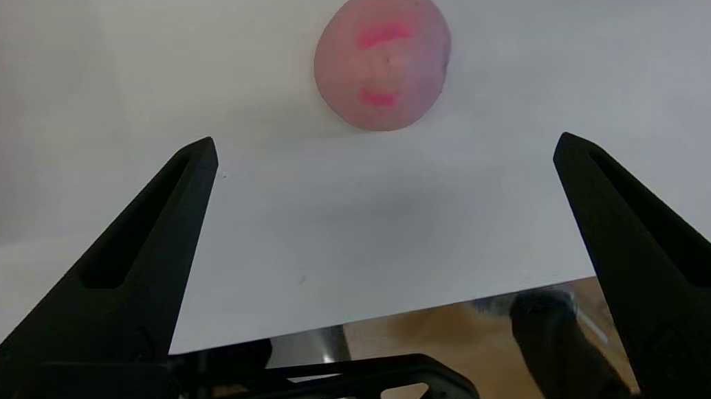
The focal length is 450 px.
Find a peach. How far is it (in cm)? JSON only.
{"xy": [382, 59], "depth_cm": 19.2}
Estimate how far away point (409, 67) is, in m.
0.195
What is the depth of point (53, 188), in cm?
23.4
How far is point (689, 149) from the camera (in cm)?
26.3
